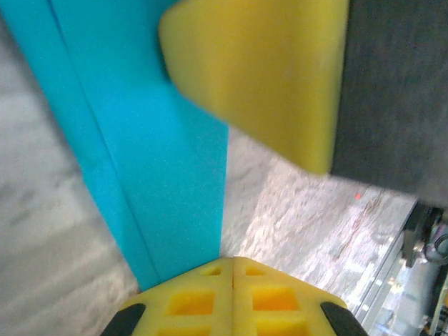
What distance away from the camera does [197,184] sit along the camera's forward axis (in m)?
0.076

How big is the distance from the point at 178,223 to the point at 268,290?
0.095ft

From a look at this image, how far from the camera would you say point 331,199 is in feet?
0.468

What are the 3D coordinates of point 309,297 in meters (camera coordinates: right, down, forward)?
(0.020, 0.030, 0.065)

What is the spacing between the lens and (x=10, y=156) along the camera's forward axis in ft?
0.156

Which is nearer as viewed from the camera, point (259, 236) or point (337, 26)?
point (337, 26)

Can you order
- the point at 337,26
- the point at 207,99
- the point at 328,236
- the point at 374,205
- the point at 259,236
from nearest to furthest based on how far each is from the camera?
the point at 337,26
the point at 207,99
the point at 259,236
the point at 328,236
the point at 374,205

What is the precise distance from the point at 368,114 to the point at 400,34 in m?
0.010

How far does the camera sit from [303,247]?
13.2 centimetres

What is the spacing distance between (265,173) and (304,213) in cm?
3.9

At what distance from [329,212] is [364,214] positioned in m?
0.056

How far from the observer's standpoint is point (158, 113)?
0.063 metres

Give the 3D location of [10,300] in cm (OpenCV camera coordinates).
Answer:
(-4.0, 2.5, 5.2)

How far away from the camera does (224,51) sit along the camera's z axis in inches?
1.80

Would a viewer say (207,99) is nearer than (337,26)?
No

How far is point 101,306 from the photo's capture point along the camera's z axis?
6.6 cm

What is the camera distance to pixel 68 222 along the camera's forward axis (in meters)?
0.056
